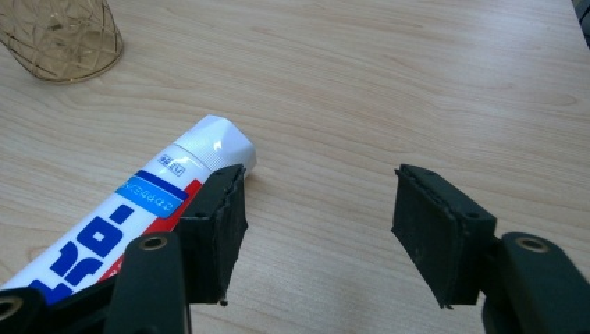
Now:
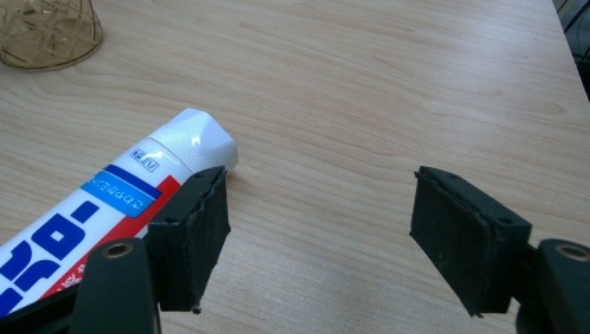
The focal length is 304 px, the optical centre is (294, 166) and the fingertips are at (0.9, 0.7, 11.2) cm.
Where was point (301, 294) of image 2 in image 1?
[319, 286]
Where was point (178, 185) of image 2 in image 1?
[202, 184]
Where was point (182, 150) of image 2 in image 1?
[206, 155]
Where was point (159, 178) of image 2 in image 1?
[186, 182]
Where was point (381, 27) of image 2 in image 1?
[391, 24]
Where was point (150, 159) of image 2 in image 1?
[177, 164]
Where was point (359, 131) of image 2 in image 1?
[371, 129]
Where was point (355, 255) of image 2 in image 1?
[370, 249]
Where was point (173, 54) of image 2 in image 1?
[189, 61]
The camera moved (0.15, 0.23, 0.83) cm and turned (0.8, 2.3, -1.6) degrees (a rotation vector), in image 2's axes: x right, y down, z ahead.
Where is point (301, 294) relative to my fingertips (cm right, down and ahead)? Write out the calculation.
Match in image 1: (319, 286)
Lens distortion: small
With the camera's turn undone = (319, 286) rotated by (-0.8, -2.3, 1.6) degrees = (303, 291)
Disparity in y = 291 − 294 = -3 px, too small to triangulate
Estimated depth ≈ 13.1 cm
Right of the camera = (x − centre x) × depth / focal length = (301 − 294) × 13.1 / 304 = 0.3 cm
Down from the camera = (y − centre y) × depth / focal length = (294 − 166) × 13.1 / 304 = 5.5 cm
From the fingertips = (right, down, depth) − fingertips = (0.3, 5.5, 13.1) − (0.9, 0.7, 11.2) = (-0.6, 4.8, 1.9) cm
Is that point where the fingertips would close? no
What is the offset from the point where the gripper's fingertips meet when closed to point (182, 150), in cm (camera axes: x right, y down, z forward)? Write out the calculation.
Match in image 1: (206, 155)
Lens distortion: small
With the camera's turn undone = (206, 155) rotated by (-0.8, -2.3, 1.6) degrees = (193, 156)
Disparity in x = 193 − 182 = 11 px
Pixels from centre = 193 − 294 = -101 px
Depth = (focal length × move right − pixels from centre × move ahead) / disparity = (304 × 0.15 − (-101) × 0.83) / 11 = (45.6 − (-83.83)) / 11 = 129.43 / 11 = 11.8 cm
Right of the camera = (x − centre x) × depth / focal length = (182 − 294) × 11.8 / 304 = -4.3 cm
Down from the camera = (y − centre y) × depth / focal length = (150 − 166) × 11.8 / 304 = -0.6 cm
From the fingertips = (right, down, depth) − fingertips = (-4.3, -0.6, 11.8) − (0.9, 0.7, 11.2) = (-5.2, -1.3, 0.6) cm
Is that point where the fingertips would close? no
